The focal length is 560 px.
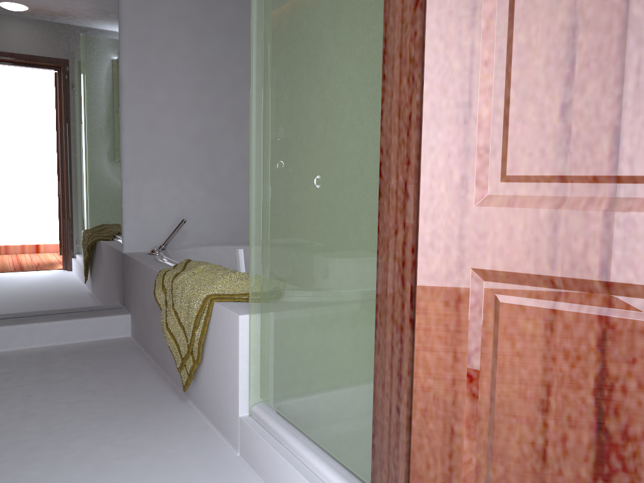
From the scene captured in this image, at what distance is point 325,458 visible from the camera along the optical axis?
1414 mm

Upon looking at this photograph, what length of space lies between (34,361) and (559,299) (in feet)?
8.53

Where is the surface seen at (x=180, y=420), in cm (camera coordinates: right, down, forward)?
(-51, 65, 202)

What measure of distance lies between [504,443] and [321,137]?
2.75ft

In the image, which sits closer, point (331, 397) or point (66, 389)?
point (331, 397)

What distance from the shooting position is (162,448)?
1.81 m

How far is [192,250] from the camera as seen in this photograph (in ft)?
10.7

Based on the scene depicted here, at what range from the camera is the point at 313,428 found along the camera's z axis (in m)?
1.47

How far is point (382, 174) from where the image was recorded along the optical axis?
101 cm

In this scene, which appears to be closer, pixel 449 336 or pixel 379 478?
pixel 449 336

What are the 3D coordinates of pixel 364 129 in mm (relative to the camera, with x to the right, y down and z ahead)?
(93, -244, 1220)

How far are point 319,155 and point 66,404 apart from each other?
1.50m

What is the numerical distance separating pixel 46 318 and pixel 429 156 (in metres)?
2.75

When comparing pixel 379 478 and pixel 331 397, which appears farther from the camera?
pixel 331 397

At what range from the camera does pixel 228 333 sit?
1.81 m

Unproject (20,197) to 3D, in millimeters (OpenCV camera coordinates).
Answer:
(-1584, -230, 2929)

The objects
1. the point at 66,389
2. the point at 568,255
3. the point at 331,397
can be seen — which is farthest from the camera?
the point at 66,389

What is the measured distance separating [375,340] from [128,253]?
251cm

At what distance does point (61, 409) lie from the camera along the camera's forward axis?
2.11m

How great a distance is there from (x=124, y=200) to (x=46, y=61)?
2.72 feet

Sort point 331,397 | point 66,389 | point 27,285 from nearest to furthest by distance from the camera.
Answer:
point 331,397 → point 66,389 → point 27,285

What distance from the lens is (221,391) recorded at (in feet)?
6.20

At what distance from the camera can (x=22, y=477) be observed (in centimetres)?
162
